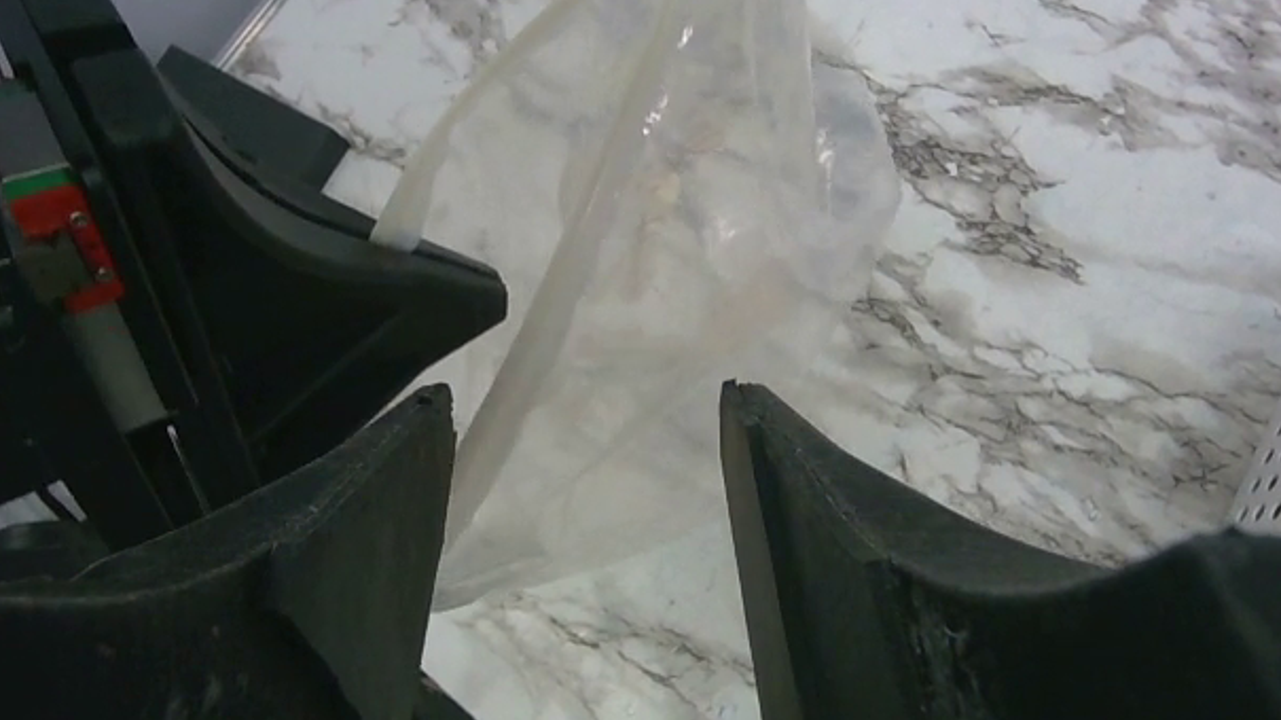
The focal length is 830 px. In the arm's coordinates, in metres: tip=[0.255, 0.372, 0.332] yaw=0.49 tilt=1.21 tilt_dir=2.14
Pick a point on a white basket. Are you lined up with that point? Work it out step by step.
White basket: at (1263, 509)
Going straight down, the gripper lands at: (739, 521)
Error right in the picture ≈ 0.231 m
Error up in the picture ≈ -0.004 m
Picture right, in the arm's axes = (cos(yaw), sin(yaw)) = (cos(0.49), sin(0.49)) = (0.882, 0.471)
Picture up, in the arm's axes = (-sin(yaw), cos(yaw)) = (-0.471, 0.882)
Move = error right × picture right + error up × picture up = 0.231 × (0.882, 0.471) + (-0.004) × (-0.471, 0.882) = (0.206, 0.105) m
Goal = tip + move = (0.255, 0.372) + (0.206, 0.105) = (0.461, 0.477) m
Distance to move = √(0.206² + 0.105²) = 0.231 m
Lined up (within 0.02 m)? 0.231 ≥ 0.02, so no
